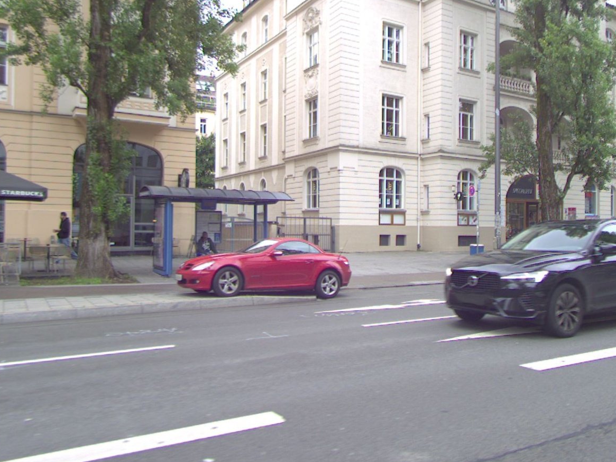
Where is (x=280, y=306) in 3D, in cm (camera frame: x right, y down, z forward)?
(-59, 156, 1124)

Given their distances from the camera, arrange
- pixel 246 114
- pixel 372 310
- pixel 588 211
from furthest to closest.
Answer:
pixel 246 114 → pixel 588 211 → pixel 372 310

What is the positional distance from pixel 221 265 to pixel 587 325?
21.7 ft

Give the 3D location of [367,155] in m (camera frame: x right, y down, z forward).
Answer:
(3.25, -3.97, 28.38)

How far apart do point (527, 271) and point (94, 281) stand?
981 centimetres

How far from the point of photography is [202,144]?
60916 millimetres

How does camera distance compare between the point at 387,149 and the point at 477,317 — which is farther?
the point at 387,149

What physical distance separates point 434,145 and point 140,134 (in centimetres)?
1597

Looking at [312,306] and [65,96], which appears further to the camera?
[65,96]

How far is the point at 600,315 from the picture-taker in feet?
27.9

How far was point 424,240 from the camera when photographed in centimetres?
2990

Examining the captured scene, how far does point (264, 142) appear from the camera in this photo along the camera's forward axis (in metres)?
37.6

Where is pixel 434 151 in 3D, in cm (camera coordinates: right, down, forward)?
(712, -428, 2915)

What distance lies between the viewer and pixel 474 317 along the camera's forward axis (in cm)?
829

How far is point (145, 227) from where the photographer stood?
2279 centimetres

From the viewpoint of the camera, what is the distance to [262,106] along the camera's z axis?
37971 millimetres

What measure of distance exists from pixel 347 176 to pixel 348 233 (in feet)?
9.53

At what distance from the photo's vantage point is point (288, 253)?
1146 centimetres

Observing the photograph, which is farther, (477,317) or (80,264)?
(80,264)

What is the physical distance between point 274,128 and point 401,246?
12.8 m

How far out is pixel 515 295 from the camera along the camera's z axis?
786 cm

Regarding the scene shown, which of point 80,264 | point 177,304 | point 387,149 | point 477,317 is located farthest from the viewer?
point 387,149

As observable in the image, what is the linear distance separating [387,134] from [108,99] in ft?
57.9
